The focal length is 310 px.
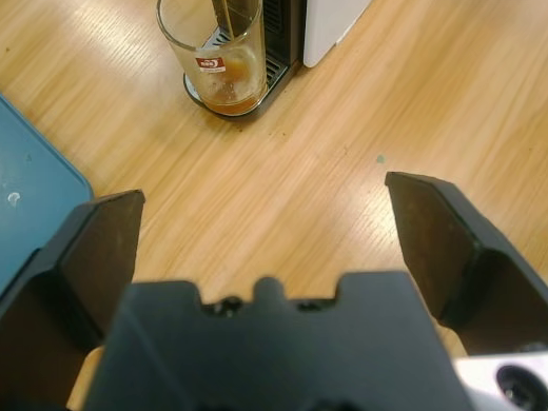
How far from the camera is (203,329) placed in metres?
0.05

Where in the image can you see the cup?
(223, 40)

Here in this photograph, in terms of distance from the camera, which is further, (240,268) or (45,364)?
(240,268)

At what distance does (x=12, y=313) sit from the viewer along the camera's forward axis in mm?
61

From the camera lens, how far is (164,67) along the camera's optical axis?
32.8 centimetres

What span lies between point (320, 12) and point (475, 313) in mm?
251

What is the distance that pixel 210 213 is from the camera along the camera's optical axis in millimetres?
287

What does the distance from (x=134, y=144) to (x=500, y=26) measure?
0.39 meters

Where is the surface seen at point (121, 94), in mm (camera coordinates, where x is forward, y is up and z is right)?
(322, 115, -158)

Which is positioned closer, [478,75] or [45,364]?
[45,364]

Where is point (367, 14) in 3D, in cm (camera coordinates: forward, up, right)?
(33.4, 20.0, 9.8)

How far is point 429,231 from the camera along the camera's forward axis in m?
0.09

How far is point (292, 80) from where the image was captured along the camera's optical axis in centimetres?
31.9

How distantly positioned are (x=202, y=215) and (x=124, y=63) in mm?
190

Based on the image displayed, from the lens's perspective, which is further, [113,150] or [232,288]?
[113,150]

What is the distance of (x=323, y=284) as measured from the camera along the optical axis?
10.55 inches

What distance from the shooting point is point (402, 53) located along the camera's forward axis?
0.32m

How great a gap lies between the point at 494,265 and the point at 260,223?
219mm
